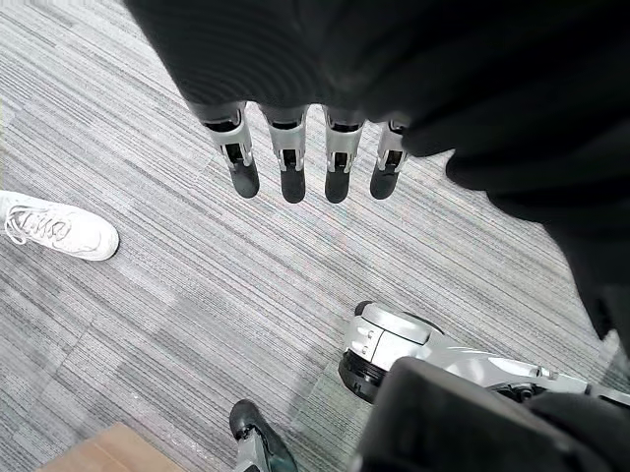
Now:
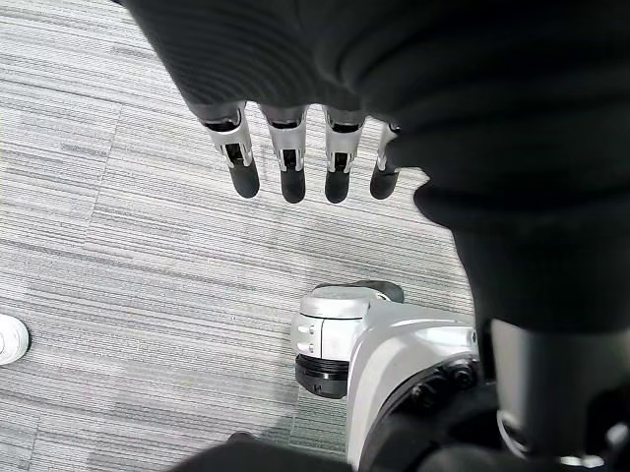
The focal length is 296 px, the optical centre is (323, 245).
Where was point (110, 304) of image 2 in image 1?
[190, 245]
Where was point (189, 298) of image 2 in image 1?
[252, 266]
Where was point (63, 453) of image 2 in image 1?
[101, 353]
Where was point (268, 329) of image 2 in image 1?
[306, 320]
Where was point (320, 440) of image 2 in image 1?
[314, 441]
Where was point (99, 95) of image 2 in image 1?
hidden
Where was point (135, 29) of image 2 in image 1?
hidden
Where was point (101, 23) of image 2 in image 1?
hidden
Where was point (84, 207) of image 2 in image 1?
[201, 160]
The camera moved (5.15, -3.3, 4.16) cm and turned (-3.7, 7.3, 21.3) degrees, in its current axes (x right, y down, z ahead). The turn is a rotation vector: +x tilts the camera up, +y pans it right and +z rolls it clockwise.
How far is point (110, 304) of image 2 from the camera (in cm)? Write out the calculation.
In image 1: (190, 245)
Lens distortion: small
Corrected for the turn = (190, 245) rotated by (3.7, -7.3, -21.3) degrees = (149, 284)
Parallax in x = 149 - 110 = 39 px
Pixels from centre = 149 - 323 = -174 px
Depth = (focal length · move right - pixels from centre · move ahead) / parallax = (296 · 5.15 - (-174) · 4.16) / 39 = (1524.4 - (-723.84)) / 39 = 2248.24 / 39 = 57.6 cm
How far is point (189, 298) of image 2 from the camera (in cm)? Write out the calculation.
In image 1: (252, 266)
Lens distortion: small
Corrected for the turn = (252, 266) rotated by (3.7, -7.3, -21.3) degrees = (222, 280)
Parallax in x = 222 - 189 = 33 px
Pixels from centre = 222 - 323 = -101 px
Depth = (focal length · move right - pixels from centre · move ahead) / parallax = (296 · 5.15 - (-101) · 4.16) / 33 = (1524.4 - (-420.16)) / 33 = 1944.56 / 33 = 58.9 cm
